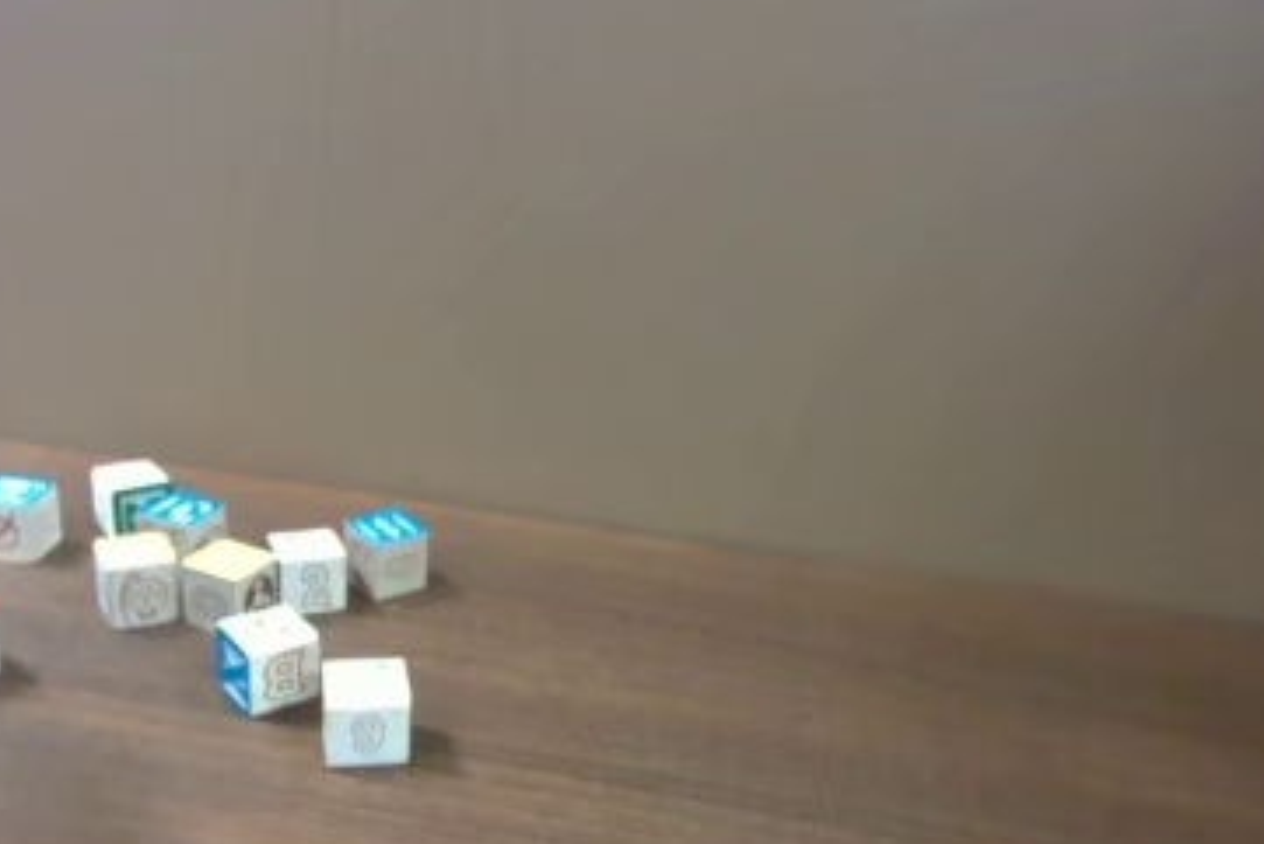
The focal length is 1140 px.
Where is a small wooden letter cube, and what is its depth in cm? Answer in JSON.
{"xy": [134, 558], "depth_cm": 48.3}
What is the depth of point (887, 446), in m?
0.604
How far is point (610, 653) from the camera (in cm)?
51.1
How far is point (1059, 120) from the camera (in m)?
0.528
